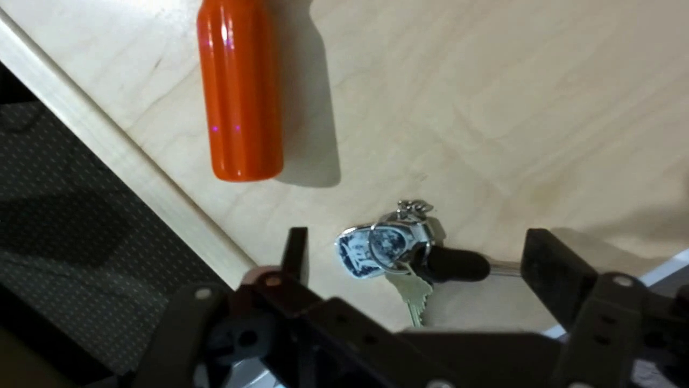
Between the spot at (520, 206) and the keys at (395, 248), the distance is 5.7cm.
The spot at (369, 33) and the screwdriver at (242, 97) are 5.8cm apart.
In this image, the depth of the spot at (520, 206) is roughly 17.2cm.
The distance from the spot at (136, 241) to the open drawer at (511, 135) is 107.1cm.
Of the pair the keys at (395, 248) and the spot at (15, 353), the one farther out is the spot at (15, 353).
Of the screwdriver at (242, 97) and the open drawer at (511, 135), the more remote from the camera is the open drawer.
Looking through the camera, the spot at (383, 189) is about 17.7cm away.
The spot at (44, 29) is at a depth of 17.5cm.
